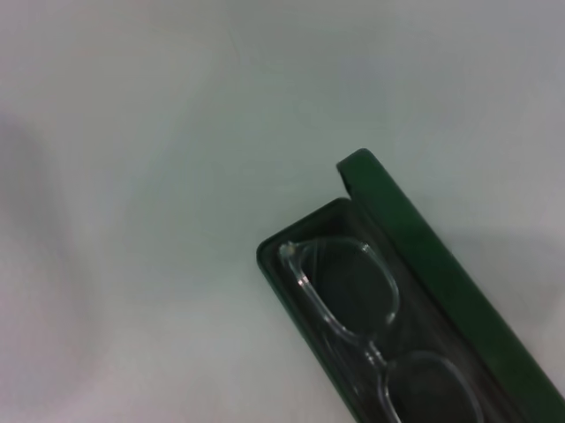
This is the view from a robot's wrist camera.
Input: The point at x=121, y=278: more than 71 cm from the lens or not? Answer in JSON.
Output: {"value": false}
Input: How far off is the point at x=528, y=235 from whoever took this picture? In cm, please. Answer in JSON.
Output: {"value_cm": 32.3}
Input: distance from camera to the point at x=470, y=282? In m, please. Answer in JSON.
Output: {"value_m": 0.219}
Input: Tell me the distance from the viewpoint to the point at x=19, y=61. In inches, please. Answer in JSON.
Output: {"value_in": 13.3}
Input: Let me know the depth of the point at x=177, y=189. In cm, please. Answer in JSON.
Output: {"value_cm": 31.5}
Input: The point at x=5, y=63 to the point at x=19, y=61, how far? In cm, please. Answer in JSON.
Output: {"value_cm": 0.9}
